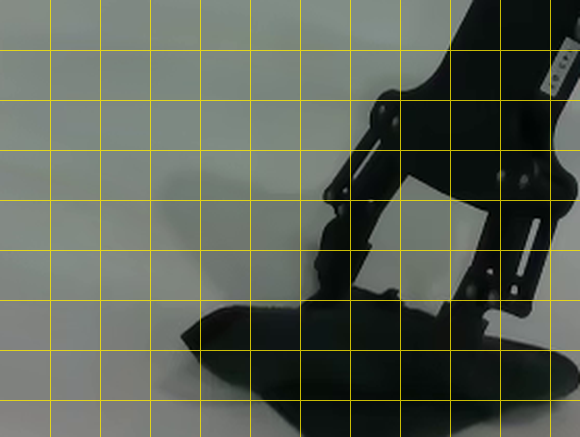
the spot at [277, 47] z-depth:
75.4cm
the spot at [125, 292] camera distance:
55.1cm
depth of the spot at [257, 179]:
63.6cm
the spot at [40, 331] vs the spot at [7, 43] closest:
the spot at [40, 331]
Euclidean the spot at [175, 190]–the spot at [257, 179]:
4.3cm
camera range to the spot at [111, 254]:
57.1cm
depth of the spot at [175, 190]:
61.9cm
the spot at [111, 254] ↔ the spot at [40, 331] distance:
6.1cm
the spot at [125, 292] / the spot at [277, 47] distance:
25.2cm
